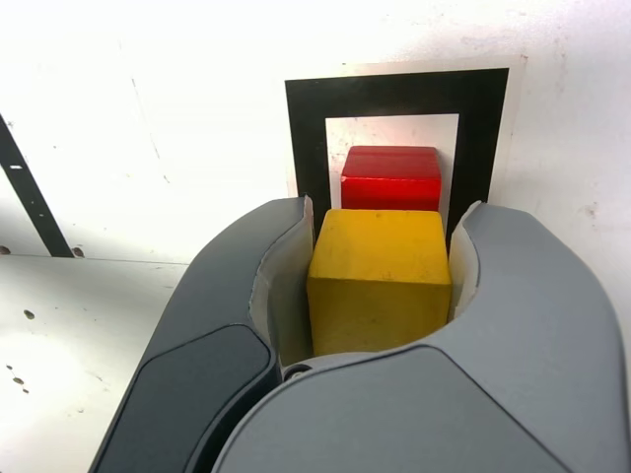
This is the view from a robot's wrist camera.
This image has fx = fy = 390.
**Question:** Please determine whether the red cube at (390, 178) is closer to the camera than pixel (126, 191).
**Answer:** yes

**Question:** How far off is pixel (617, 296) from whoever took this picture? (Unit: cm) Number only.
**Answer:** 20.7

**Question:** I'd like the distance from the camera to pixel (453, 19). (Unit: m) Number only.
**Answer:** 0.154

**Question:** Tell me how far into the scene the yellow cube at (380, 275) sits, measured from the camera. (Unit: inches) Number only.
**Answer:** 4.3

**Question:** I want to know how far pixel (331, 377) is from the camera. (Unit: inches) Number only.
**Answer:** 2.4

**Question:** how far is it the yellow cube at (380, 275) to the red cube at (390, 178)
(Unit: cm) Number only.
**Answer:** 5.7

